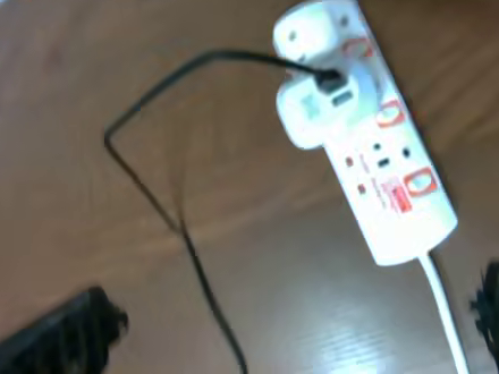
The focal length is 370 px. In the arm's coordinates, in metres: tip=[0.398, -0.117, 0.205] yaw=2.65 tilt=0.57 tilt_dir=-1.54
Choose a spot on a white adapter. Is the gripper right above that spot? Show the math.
White adapter: pixel (347, 117)
Spot straight below the gripper: (360, 228)
Error right in the image: about -0.004 m
Error up in the image: about 0.076 m
Image right, in the arm's axes = (cos(yaw), sin(yaw)) = (cos(2.65), sin(2.65)) = (-0.882, 0.472)
Image up, in the arm's axes = (-sin(yaw), cos(yaw)) = (-0.472, -0.882)
Move = error right * image right + error up * image up = -0.004 * (-0.882, 0.472) + 0.076 * (-0.472, -0.882) = (-0.032, -0.069) m
Goal = tip + move = (0.398, -0.117) + (-0.032, -0.069) = (0.366, -0.186) m
Distance to move = sqrt((-0.032)^2 + (-0.069)^2) = 0.076 m
Lined up (within 0.02 m)? 0.076 >= 0.02, so no
